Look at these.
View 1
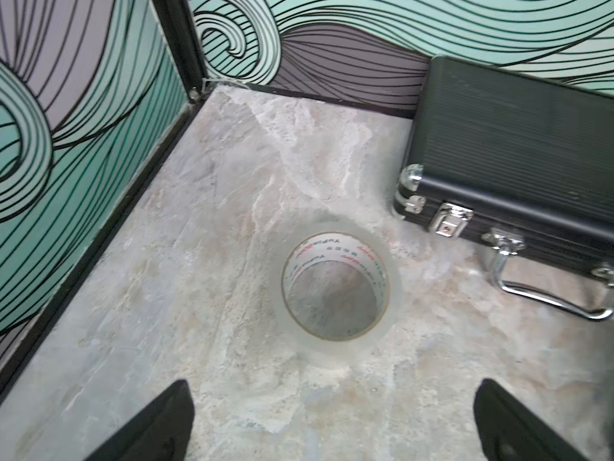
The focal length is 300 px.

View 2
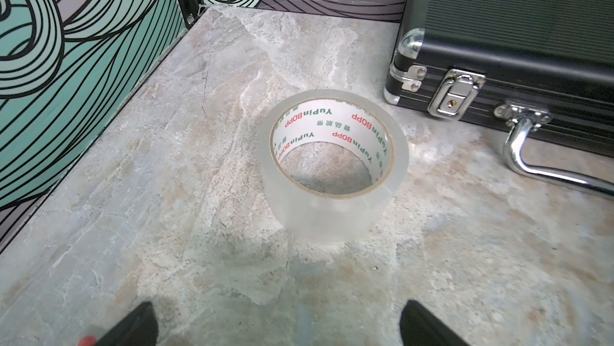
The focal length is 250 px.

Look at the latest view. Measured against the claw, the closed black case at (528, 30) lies right.
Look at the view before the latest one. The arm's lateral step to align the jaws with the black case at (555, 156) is 20.8 cm right.
